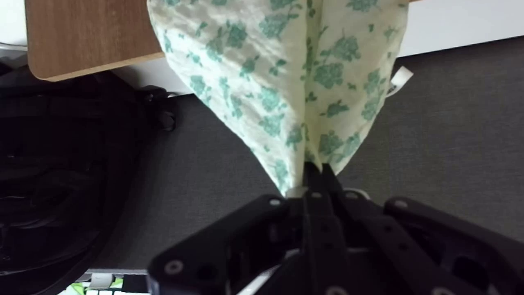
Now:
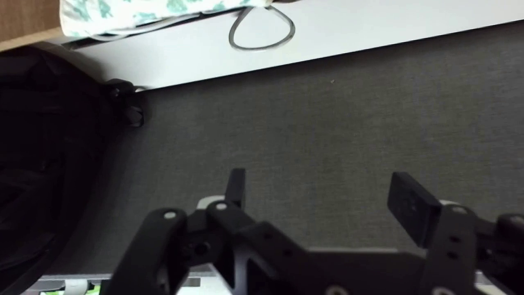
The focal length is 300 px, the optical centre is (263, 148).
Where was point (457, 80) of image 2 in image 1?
[485, 88]
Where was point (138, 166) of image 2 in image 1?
[171, 169]
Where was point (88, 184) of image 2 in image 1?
[126, 185]
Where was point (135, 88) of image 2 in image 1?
[168, 94]
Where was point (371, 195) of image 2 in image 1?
hidden
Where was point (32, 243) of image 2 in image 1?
[80, 239]
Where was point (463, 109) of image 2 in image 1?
[491, 117]
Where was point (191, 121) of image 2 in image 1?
[220, 126]
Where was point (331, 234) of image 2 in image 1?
hidden
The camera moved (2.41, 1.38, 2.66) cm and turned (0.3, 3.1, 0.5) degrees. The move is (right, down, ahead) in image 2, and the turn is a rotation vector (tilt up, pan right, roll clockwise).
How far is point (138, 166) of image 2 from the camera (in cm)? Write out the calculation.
In image 1: (171, 169)
Lens distortion: small
Corrected for the turn = (171, 169) rotated by (-0.3, -3.1, -0.5) degrees = (153, 172)
Shift in x = 153 - 138 = 15 px
Pixels from centre = 153 - 263 = -110 px
Depth = (focal length · move right - pixels from centre · move ahead) / shift = (300 · 2.41 - (-110) · 2.66) / 15 = (723 - (-292.6)) / 15 = 1015.6 / 15 = 67.7 cm
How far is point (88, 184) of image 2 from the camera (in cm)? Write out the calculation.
In image 1: (126, 185)
Lens distortion: small
Corrected for the turn = (126, 185) rotated by (-0.3, -3.1, -0.5) degrees = (106, 189)
Shift in x = 106 - 88 = 18 px
Pixels from centre = 106 - 263 = -157 px
Depth = (focal length · move right - pixels from centre · move ahead) / shift = (300 · 2.41 - (-157) · 2.66) / 18 = (723 - (-417.62)) / 18 = 1140.62 / 18 = 63.4 cm
